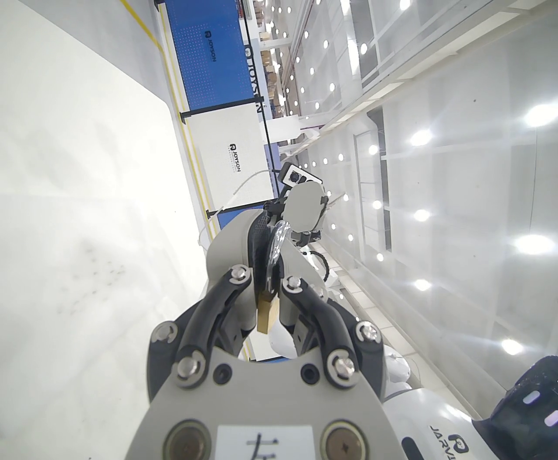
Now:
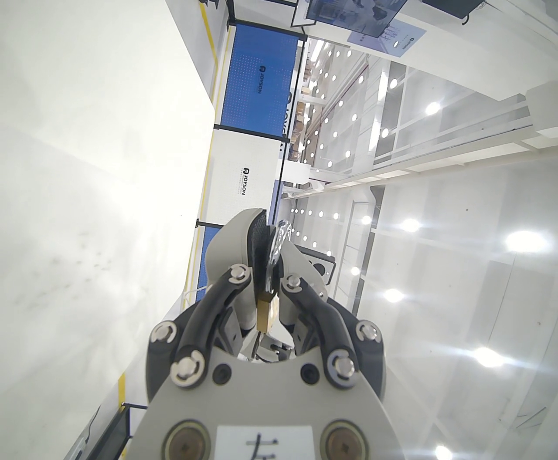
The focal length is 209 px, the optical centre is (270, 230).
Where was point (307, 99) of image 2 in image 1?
[269, 44]
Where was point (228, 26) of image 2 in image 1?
[157, 5]
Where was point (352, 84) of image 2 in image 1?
[311, 8]
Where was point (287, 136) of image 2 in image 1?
[259, 94]
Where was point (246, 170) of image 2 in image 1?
[232, 146]
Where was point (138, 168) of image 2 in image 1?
[112, 185]
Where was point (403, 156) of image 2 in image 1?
[391, 66]
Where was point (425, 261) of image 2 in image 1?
[445, 170]
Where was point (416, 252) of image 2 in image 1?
[433, 164]
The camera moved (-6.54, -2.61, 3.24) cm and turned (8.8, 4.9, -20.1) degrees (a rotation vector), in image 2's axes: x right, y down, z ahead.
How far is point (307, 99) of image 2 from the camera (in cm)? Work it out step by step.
Same point in image 1: (269, 44)
Lens distortion: too large to triangulate
Depth by eye: about 976.1 cm
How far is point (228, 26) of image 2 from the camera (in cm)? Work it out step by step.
Same point in image 1: (157, 5)
Lens distortion: too large to triangulate
Depth by eye: about 265.8 cm
